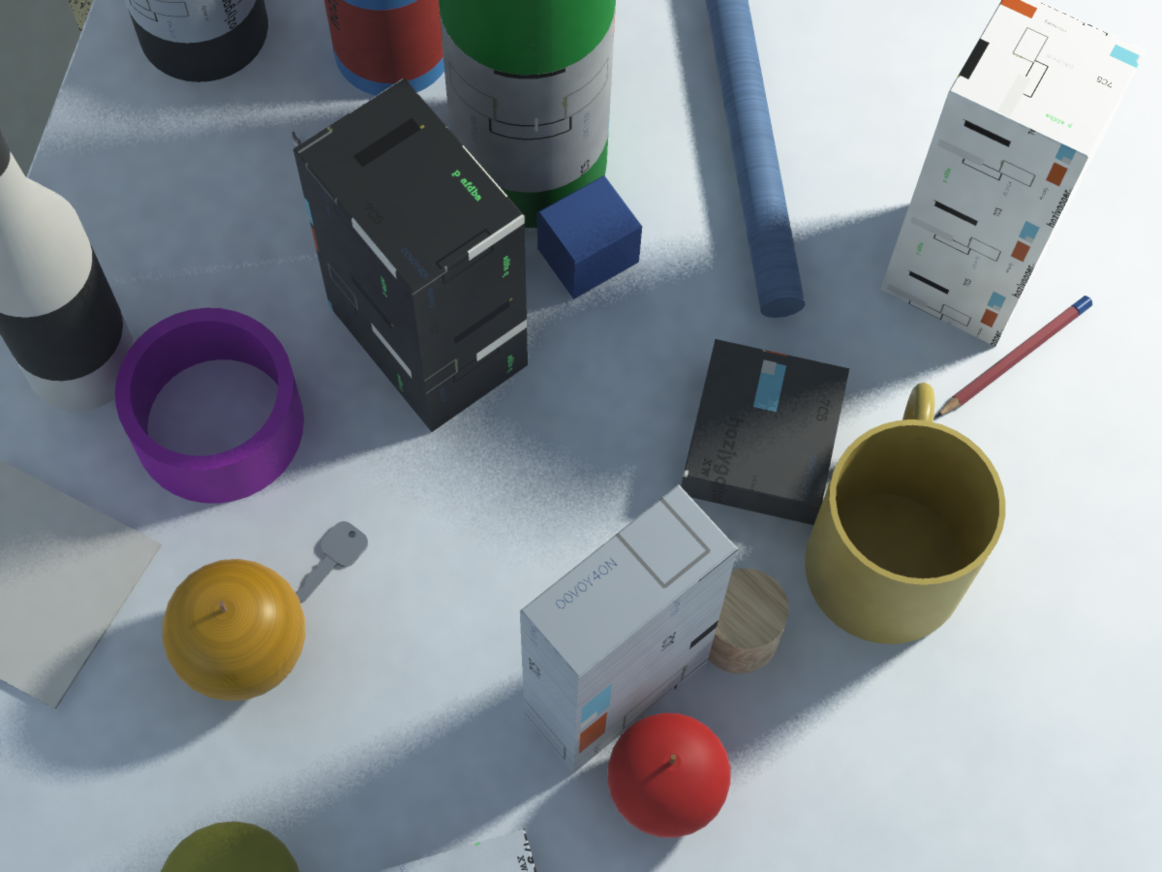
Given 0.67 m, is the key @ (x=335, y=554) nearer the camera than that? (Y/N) N
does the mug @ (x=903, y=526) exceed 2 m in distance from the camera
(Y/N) N
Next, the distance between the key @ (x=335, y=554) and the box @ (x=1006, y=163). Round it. Approximately 0.39 m
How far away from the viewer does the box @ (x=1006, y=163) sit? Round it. Approximately 0.93 m
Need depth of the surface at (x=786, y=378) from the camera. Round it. Approximately 1.04 m
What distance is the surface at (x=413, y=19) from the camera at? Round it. Approximately 1.07 m
